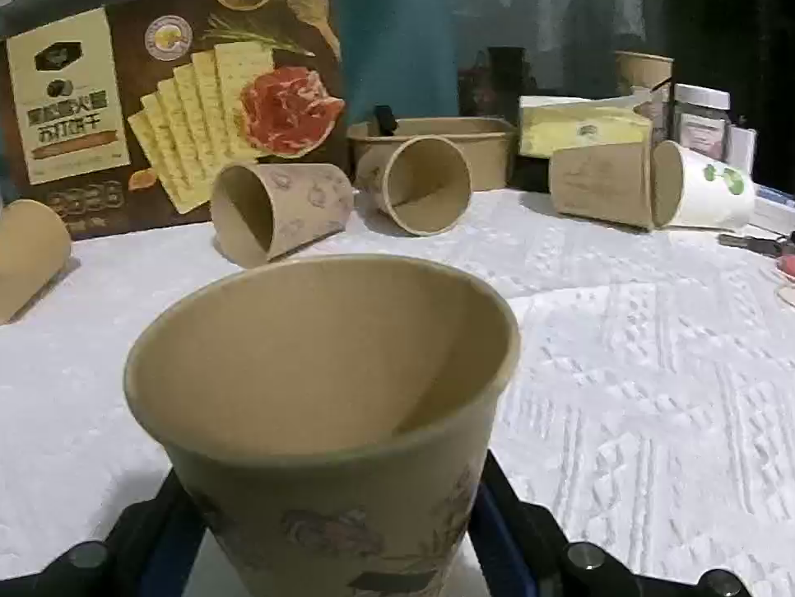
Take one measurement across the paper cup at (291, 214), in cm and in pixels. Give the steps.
Physical size ≈ 10.0 cm
Edge pixels: (211, 214), (347, 214)
Size in the image = 347 - 211 = 136 px
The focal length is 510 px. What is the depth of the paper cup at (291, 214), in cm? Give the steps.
Distance from the camera = focal length * physical size / size in the image = 510 * 10.0 / 136 = 37.5 cm
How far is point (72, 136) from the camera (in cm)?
39.9
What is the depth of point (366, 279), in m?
0.12
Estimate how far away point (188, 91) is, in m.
0.39
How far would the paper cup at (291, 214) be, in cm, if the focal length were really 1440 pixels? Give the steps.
Distance from the camera = focal length * physical size / size in the image = 1440 * 10.0 / 136 = 105.9 cm
